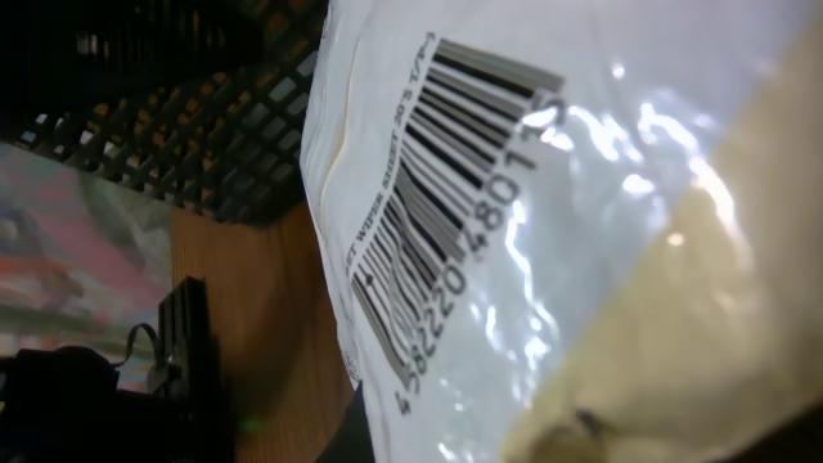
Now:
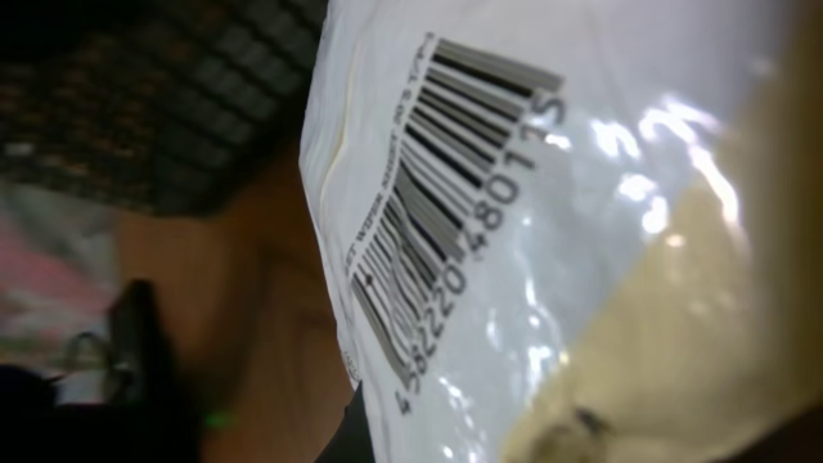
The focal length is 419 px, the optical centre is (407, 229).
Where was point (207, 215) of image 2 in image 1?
[262, 224]
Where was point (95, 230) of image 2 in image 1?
[156, 228]
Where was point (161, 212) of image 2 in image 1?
[221, 219]
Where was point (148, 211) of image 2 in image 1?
[210, 216]
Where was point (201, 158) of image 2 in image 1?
[263, 171]
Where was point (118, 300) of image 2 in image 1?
[173, 297]
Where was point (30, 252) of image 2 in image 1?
[98, 243]
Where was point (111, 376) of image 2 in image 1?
[159, 368]
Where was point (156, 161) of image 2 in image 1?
[223, 171]
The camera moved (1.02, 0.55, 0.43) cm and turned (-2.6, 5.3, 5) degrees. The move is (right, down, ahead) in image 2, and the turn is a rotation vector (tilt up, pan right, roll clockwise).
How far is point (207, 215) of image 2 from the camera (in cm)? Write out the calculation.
Same point in image 1: (262, 224)
Lens distortion: small
With the camera's turn undone = (262, 224) rotated by (2.6, -5.3, -5) degrees = (216, 219)
Shift in x = 216 − 207 = 9 px, too small to triangulate
Depth by eye ≈ 49.5 cm
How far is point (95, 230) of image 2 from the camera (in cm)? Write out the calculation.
Same point in image 1: (156, 228)
Lens distortion: small
With the camera's turn undone = (156, 228) rotated by (2.6, -5.3, -5) degrees = (100, 233)
Shift in x = 100 − 95 = 5 px, too small to triangulate
Depth by eye ≈ 82.6 cm
